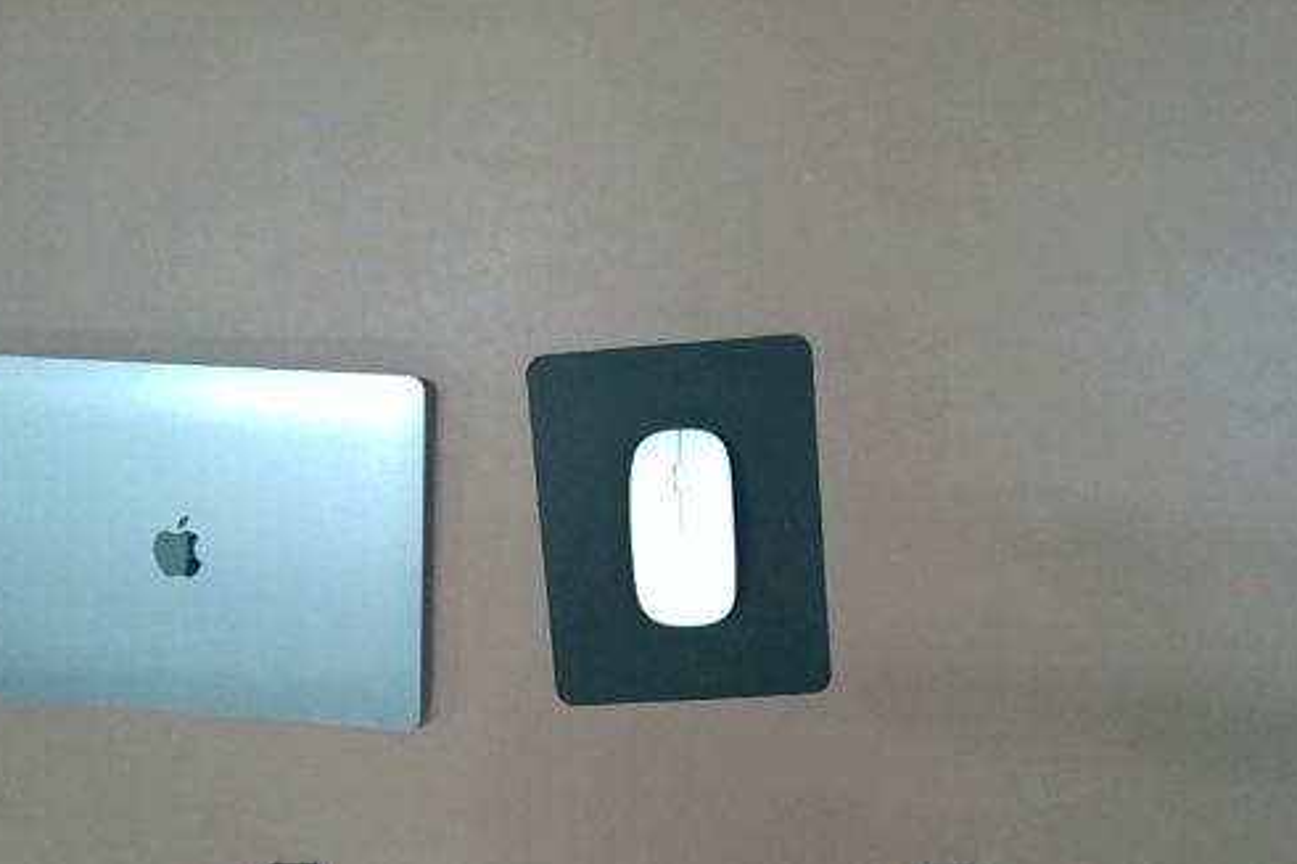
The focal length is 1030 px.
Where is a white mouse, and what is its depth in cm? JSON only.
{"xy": [682, 468], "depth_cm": 57.5}
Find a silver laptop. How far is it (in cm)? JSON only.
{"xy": [194, 537], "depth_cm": 61.2}
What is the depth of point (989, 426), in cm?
57.9
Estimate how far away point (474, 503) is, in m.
0.605
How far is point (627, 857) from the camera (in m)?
0.628
